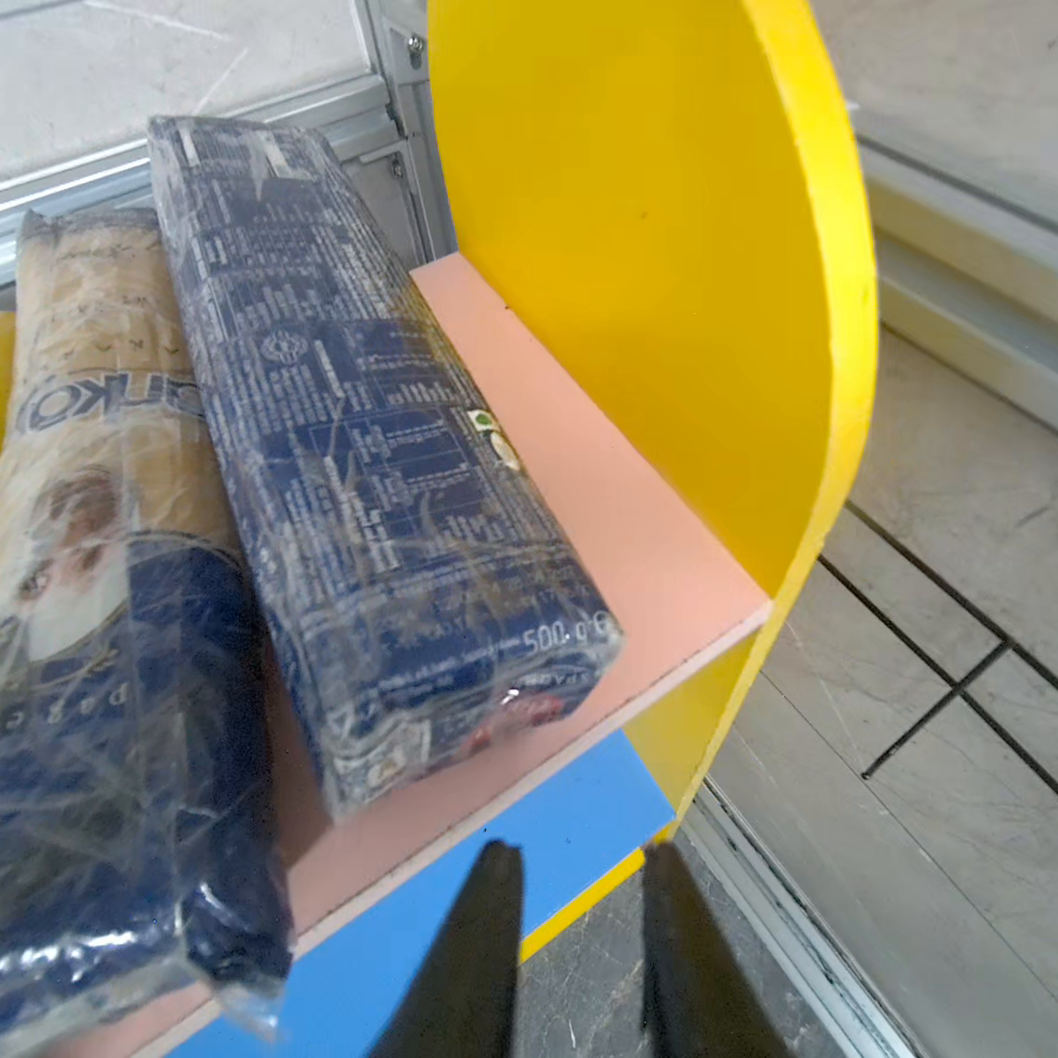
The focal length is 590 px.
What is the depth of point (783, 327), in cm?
11.7
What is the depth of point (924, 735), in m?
0.288
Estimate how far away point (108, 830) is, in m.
0.105
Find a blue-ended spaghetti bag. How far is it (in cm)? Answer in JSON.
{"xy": [443, 629], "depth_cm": 11.6}
